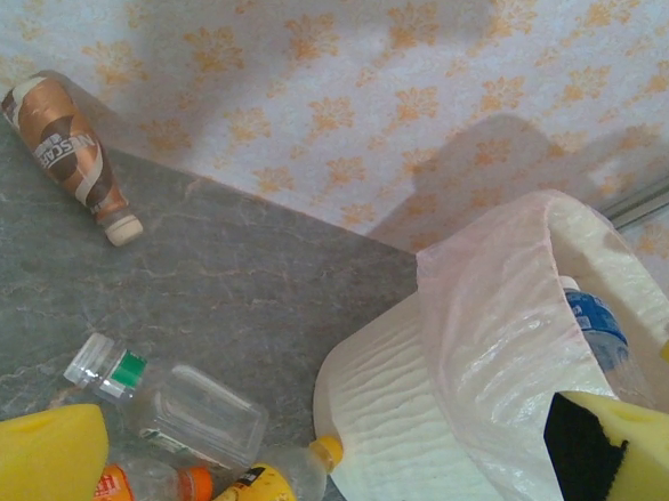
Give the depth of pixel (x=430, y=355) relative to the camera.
13.5 inches
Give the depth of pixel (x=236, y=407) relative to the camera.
14.8 inches
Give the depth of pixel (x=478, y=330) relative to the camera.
11.9 inches
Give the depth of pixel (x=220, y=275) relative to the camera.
19.5 inches
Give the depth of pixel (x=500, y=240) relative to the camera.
12.9 inches
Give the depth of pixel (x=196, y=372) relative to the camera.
14.6 inches
